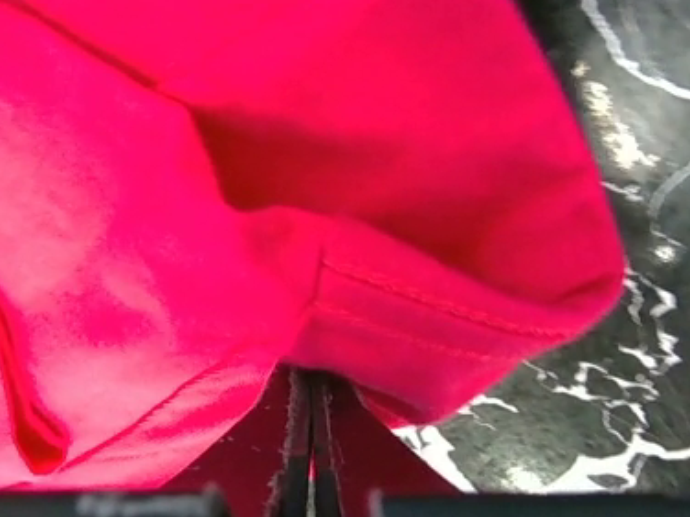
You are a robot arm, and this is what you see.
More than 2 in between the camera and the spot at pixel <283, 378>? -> Yes
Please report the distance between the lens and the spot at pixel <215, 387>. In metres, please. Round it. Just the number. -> 0.14
